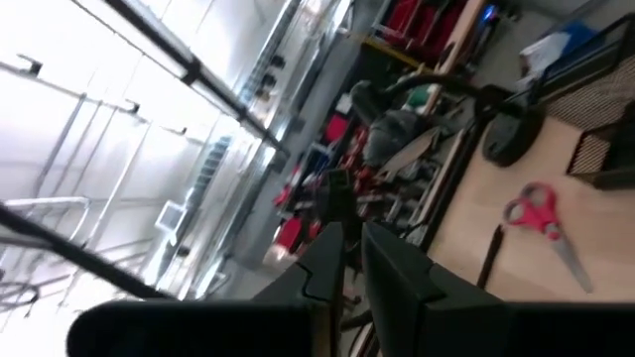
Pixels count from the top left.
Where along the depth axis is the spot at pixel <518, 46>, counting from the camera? Approximately 3.12 m.
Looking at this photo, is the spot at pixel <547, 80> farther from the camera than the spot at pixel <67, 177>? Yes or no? no
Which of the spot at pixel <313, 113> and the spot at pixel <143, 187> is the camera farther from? The more distant is the spot at pixel <313, 113>.
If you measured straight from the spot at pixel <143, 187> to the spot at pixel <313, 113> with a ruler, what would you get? Roughly 2.49 m.
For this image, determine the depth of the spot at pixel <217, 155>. The camera is 4.21 m from the spot at pixel <217, 155>.
